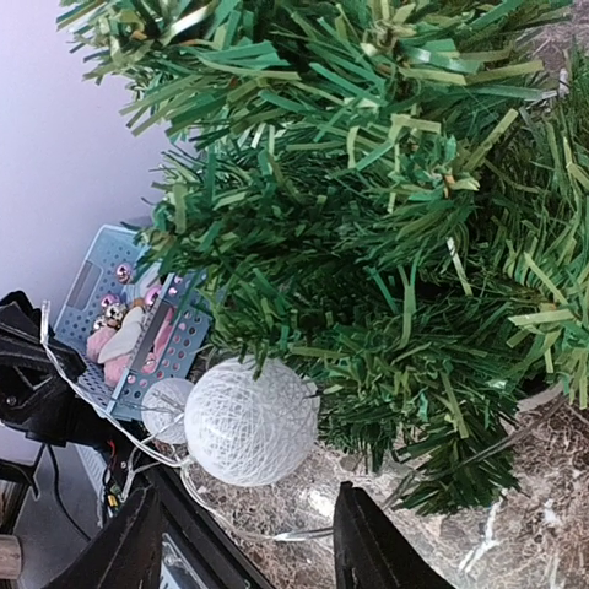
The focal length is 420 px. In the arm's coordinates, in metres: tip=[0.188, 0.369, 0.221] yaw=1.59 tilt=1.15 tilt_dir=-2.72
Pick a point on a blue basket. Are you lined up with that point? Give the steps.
Blue basket: at (150, 335)
Where the gripper would land if lowered vertically: (464, 501)
Error right in the image ~ -0.256 m
Error up in the image ~ 0.183 m
Image right, in the arm's axes = (cos(yaw), sin(yaw)) = (cos(1.59), sin(1.59)) = (-0.019, 1.000)
Image up, in the arm's axes = (-sin(yaw), cos(yaw)) = (-1.000, -0.019)
Move = error right * image right + error up * image up = -0.256 * (-0.019, 1.000) + 0.183 * (-1.000, -0.019) = (-0.178, -0.259) m
Target = tip + move = (0.188, 0.369) + (-0.178, -0.259) = (0.010, 0.110) m
Length of the move = sqrt((-0.178)**2 + (-0.259)**2) = 0.314 m
Lined up (within 0.02 m)? 0.314 >= 0.02, so no
